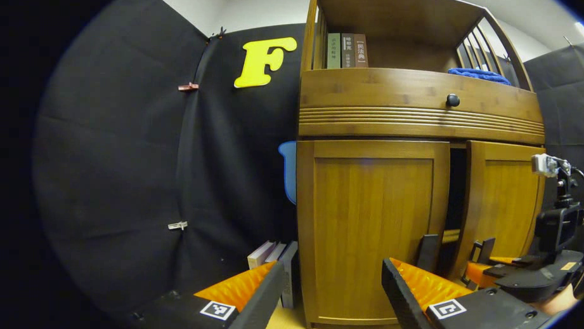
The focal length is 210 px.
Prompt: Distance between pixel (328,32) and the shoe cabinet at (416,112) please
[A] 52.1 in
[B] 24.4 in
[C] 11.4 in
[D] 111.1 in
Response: [B] 24.4 in

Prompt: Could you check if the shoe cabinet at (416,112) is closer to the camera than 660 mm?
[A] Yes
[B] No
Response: [A] Yes

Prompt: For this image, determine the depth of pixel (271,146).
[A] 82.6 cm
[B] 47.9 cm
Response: [A] 82.6 cm

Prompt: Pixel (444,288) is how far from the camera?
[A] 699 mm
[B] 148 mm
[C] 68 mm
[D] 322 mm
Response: [C] 68 mm

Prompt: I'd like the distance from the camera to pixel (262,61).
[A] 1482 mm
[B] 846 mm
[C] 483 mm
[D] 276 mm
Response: [B] 846 mm

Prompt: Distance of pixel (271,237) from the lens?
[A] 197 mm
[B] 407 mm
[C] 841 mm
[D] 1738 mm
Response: [C] 841 mm

